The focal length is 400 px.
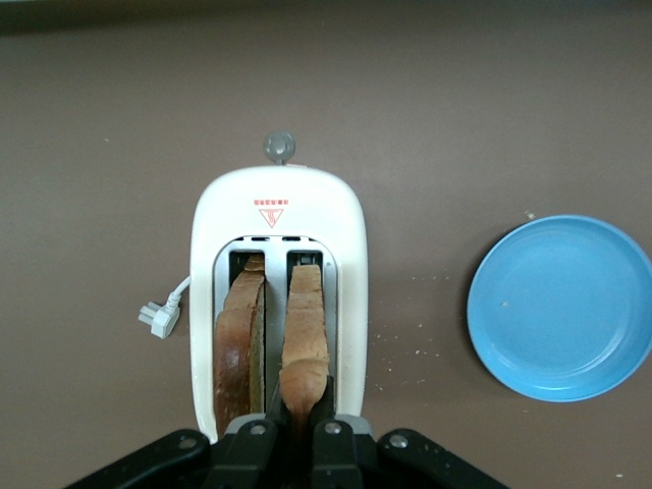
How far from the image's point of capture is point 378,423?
0.45m

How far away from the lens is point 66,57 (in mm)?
430

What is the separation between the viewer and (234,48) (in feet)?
1.39

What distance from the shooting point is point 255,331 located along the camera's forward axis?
23.6 cm

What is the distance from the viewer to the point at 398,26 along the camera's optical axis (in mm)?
419

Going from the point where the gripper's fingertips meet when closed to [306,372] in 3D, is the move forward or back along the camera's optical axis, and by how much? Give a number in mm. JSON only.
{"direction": "back", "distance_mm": 26}

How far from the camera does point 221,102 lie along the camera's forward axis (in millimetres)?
429

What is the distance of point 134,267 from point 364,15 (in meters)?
0.37

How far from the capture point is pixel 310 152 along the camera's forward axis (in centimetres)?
43.1

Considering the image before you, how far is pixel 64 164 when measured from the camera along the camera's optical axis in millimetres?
437

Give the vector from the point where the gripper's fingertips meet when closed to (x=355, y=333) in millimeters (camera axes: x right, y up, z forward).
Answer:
(28, 2, 115)

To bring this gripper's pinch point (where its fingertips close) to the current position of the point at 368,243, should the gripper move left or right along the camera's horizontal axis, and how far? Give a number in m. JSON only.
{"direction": "right", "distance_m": 0.053}

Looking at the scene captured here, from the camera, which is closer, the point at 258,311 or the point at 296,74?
the point at 258,311

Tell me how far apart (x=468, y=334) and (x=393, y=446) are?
1.186 feet

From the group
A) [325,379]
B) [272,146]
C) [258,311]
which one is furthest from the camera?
[272,146]

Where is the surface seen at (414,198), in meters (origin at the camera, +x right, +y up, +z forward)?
(0.092, 0.056, 0.431)

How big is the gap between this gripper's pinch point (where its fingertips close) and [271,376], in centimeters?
13.3

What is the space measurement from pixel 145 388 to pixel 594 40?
62.4cm

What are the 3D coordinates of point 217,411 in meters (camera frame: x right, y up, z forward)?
(-0.060, -0.087, 0.211)

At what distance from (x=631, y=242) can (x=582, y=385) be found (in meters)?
0.16

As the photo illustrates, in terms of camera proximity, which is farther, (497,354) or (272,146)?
(497,354)

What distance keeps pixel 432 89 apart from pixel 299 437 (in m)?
0.40

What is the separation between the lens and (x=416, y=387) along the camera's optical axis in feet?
1.46

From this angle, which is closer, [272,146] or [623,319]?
[272,146]

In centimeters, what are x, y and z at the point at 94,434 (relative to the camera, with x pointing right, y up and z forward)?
(-27.4, -21.6, 45.6)

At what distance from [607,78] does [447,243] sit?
242mm

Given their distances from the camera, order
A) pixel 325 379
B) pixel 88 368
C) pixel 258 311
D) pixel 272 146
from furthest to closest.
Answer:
pixel 88 368 → pixel 272 146 → pixel 258 311 → pixel 325 379
